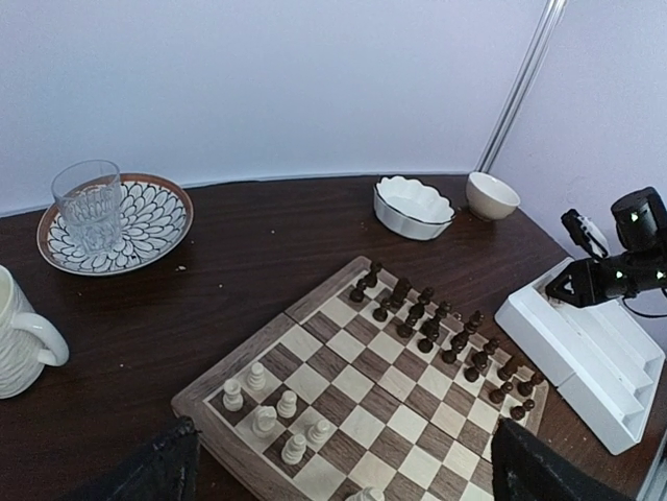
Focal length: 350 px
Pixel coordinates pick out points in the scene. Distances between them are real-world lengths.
[INFO] straight-line distance the spot at 505,324 to the spot at 440,432: 21.1 cm.
[INFO] the spot at 440,432 depth (from camera): 28.3 cm.
[INFO] camera-to-spot at 195,419 distance: 24.1 cm.
[INFO] range the spot at 536,220 to the spot at 195,419: 85.5 cm.
[INFO] farthest of the spot at 536,220 and the spot at 214,173: The spot at 536,220.
[INFO] distance from camera to the spot at 505,324: 43.2 cm.
